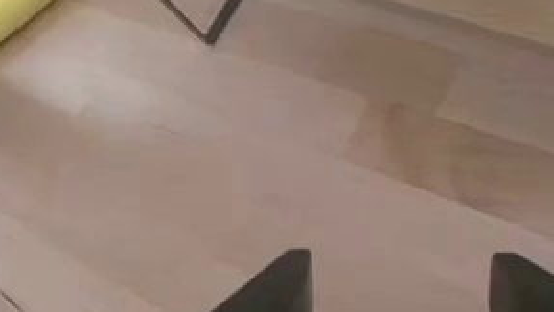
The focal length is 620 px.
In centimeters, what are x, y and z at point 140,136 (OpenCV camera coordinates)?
(-10.2, -1.4, 49.2)

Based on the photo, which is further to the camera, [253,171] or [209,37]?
[209,37]

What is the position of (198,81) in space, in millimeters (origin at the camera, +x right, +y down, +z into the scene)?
(-58, -57, 488)

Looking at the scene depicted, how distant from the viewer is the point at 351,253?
378 millimetres

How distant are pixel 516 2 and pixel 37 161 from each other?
0.420 metres

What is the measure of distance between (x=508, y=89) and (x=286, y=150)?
0.153 metres

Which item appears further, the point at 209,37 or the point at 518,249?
the point at 209,37

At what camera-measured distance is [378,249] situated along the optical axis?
1.219 feet

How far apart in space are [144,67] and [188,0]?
6.7 cm

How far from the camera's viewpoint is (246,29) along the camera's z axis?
48.7 centimetres

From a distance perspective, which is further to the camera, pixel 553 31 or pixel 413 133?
pixel 413 133

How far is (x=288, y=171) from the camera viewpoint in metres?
0.422

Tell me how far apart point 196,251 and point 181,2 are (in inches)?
8.58

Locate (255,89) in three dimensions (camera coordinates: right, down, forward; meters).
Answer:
(-0.014, -0.049, 0.460)

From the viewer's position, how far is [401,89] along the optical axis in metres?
0.407

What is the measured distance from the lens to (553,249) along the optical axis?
12.81 inches

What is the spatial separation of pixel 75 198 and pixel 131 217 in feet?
0.192

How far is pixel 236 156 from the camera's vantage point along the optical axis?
0.446 m

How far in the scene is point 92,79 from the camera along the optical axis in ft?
1.770

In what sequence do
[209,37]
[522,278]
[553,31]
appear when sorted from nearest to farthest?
1. [522,278]
2. [553,31]
3. [209,37]

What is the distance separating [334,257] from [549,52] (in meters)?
0.203

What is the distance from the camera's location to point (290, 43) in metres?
0.463

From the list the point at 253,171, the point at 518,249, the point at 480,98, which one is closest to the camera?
the point at 518,249
